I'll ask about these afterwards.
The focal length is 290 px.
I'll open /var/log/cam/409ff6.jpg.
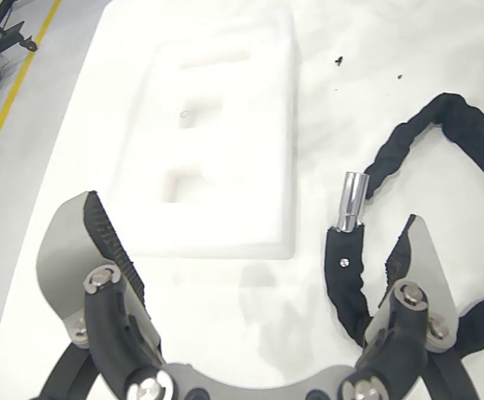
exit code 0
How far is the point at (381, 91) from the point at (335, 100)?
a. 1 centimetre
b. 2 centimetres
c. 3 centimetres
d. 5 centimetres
d. 5 centimetres

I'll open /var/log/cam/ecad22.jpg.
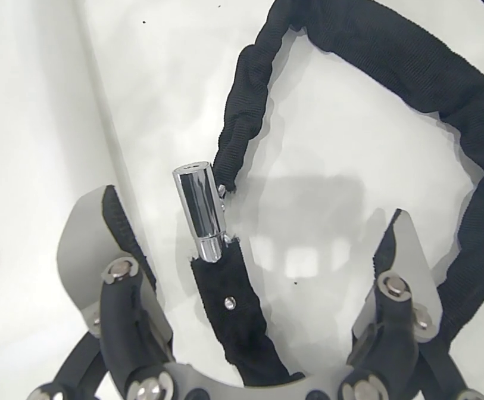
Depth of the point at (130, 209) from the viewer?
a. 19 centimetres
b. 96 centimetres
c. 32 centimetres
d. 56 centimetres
a. 19 centimetres

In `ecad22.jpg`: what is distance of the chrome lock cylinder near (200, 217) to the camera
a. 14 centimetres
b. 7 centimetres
a. 14 centimetres

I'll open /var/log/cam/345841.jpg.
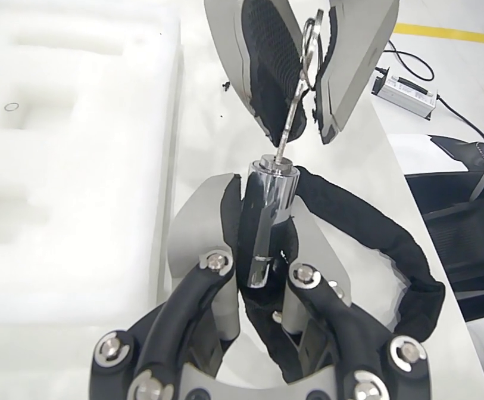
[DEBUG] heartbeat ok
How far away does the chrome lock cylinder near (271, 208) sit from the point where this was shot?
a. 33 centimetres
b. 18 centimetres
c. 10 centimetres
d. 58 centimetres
c. 10 centimetres

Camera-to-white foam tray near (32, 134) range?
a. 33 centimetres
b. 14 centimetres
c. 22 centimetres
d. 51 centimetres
c. 22 centimetres

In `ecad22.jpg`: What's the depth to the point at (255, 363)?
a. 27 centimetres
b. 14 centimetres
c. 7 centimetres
b. 14 centimetres

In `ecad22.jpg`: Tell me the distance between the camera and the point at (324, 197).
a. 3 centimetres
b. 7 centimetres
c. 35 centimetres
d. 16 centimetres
d. 16 centimetres

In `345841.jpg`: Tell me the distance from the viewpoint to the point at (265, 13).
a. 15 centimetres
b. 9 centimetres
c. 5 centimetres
b. 9 centimetres

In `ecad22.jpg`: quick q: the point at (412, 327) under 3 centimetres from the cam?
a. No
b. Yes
a. No

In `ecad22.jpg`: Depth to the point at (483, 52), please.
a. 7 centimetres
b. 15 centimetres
b. 15 centimetres

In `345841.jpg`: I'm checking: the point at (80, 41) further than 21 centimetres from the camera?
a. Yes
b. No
a. Yes

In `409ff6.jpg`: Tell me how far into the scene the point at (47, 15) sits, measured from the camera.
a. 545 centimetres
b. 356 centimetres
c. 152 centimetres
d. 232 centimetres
d. 232 centimetres

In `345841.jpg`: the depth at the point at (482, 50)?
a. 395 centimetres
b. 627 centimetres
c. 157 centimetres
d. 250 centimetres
c. 157 centimetres

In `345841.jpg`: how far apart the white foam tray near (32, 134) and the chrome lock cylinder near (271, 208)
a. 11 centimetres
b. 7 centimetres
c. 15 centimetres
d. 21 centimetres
d. 21 centimetres

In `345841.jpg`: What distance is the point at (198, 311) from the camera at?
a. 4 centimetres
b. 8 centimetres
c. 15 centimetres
b. 8 centimetres

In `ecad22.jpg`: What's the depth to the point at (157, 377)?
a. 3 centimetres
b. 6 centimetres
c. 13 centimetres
b. 6 centimetres

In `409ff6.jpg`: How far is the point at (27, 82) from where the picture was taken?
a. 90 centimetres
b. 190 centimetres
b. 190 centimetres

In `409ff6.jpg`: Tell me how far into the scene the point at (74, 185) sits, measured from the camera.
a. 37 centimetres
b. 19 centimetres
a. 37 centimetres

